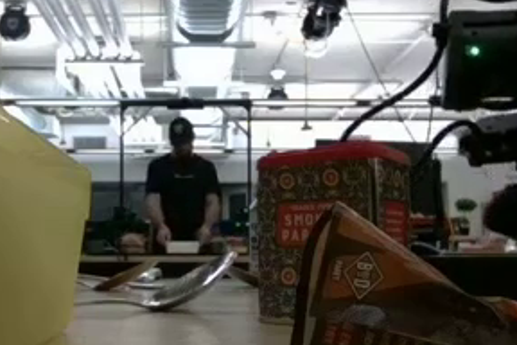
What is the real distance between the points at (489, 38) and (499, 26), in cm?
1.8
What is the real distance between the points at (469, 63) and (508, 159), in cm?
10.3
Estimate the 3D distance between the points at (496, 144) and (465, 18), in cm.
10.5
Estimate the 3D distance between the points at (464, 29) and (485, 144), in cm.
9.7
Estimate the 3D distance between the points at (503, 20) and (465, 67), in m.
0.052
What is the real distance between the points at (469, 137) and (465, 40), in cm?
8.7
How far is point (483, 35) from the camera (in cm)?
43.8
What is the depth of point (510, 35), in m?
0.431
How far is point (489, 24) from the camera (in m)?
0.452
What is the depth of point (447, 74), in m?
0.446
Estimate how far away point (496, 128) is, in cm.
49.4
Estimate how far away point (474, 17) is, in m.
0.456
